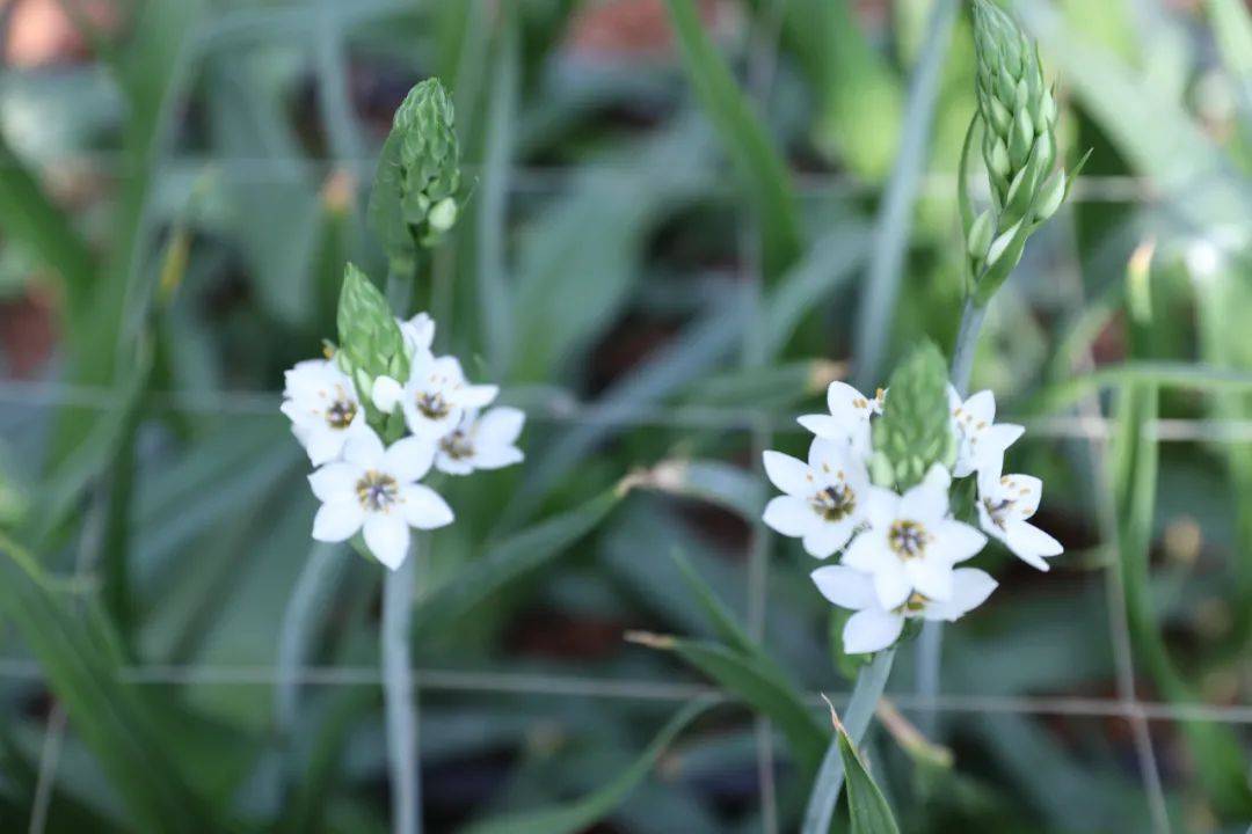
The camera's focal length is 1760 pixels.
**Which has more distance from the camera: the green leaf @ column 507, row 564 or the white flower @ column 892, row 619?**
That would be the green leaf.

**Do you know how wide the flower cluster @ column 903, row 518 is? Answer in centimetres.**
It measures about 5.8 centimetres.

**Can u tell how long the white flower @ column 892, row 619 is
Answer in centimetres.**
3.3 centimetres end to end.

